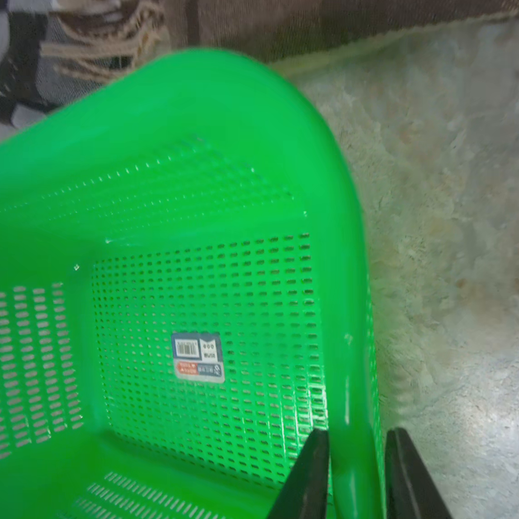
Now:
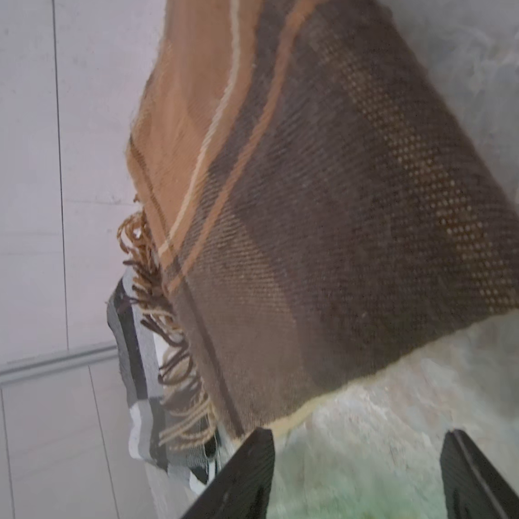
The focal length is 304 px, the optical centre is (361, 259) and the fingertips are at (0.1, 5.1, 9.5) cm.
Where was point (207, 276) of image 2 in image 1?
out of view
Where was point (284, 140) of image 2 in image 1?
out of view
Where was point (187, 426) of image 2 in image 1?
[91, 55]
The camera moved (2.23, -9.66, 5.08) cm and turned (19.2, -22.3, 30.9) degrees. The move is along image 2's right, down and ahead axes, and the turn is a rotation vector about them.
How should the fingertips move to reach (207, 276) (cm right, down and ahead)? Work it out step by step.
Same point in image 1: out of view, so can't triangulate
Depth: about 18.8 cm
Right of the camera = (x - centre x) * depth / focal length = (207 - 361) * 18.8 / 304 = -9.5 cm
Down from the camera = (y - centre y) * depth / focal length = (276 - 259) * 18.8 / 304 = 1.1 cm
From the fingertips = (right, down, depth) - fingertips = (-9.5, 1.1, 18.8) - (0.1, 5.1, 9.5) = (-9.6, -4.0, 9.3) cm
Between the fingers? no
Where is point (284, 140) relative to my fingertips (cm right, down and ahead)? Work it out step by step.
Same point in image 1: out of view, so can't triangulate
Depth: about 11.4 cm
Right of the camera: about -2.9 cm
Down from the camera: about -4.2 cm
From the fingertips = (right, down, depth) - fingertips = (-2.9, -4.2, 11.4) - (0.1, 5.1, 9.5) = (-3.0, -9.3, 1.9) cm
Between the fingers? no
